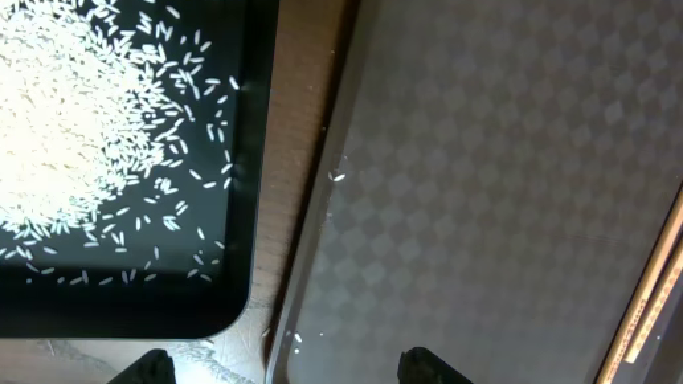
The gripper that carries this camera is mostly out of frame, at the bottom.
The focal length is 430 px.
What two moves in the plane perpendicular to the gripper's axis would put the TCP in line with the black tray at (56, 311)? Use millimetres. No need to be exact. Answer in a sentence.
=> Move 107 millimetres to the left and 57 millimetres down.
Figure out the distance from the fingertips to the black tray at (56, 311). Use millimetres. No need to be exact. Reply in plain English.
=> Distance from the fingertips to the black tray at (56, 311): 152 millimetres.
